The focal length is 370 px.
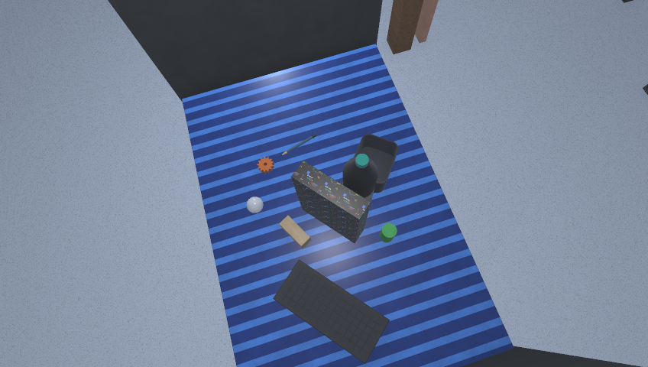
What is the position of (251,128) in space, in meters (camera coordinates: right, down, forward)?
(-0.243, -0.184, 1.230)

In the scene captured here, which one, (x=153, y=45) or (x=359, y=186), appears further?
(x=153, y=45)

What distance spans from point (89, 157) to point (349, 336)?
2046 mm

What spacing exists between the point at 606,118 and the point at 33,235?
3.41 meters

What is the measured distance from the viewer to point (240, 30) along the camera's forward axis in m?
1.10

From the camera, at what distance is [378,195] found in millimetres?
1131

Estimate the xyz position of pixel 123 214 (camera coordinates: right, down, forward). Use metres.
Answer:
(-1.153, 0.178, 2.104)

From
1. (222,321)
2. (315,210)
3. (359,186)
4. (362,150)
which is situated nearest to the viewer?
(359,186)

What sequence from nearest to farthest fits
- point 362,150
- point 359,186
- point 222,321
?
point 359,186 < point 362,150 < point 222,321

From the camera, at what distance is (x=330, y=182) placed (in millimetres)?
854

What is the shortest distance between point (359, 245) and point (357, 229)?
182mm

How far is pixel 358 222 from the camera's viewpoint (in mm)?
844

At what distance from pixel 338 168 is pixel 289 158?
16.0 centimetres

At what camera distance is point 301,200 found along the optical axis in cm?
102.0

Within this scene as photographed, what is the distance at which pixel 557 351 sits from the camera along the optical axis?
5.810ft

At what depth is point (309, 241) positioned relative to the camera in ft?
3.52

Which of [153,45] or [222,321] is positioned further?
[222,321]

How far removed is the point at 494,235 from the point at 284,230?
1.37 m

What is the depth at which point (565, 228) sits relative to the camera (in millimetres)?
1973

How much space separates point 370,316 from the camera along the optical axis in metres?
0.99

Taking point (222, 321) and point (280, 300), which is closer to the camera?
point (280, 300)

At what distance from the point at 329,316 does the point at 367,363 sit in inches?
6.08

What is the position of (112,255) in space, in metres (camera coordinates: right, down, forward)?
(-1.168, 0.399, 2.023)
